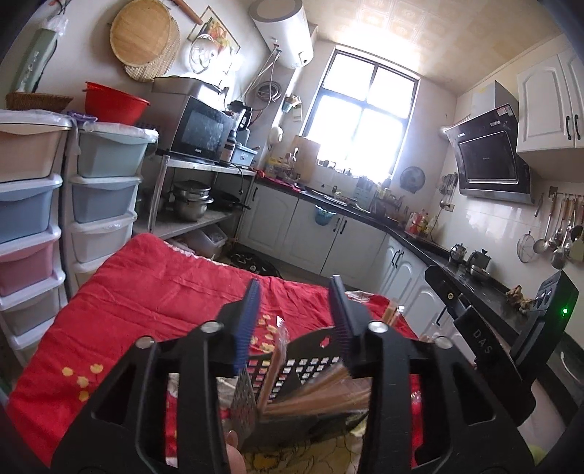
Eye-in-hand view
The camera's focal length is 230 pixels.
From the lens, the spot at pixel (246,241) is about 2.04 meters away.
The camera is separated from the red cloth near (153,291) by 0.36 meters.
Looking at the black perforated utensil basket near (310,364) and the spot at pixel (272,175), what sits nearer the lens is the black perforated utensil basket near (310,364).
The distance between the camera and the spot at pixel (175,220) comes out to 1.13 meters.
The distance between the lens and the microwave near (200,131) is 0.90 meters.
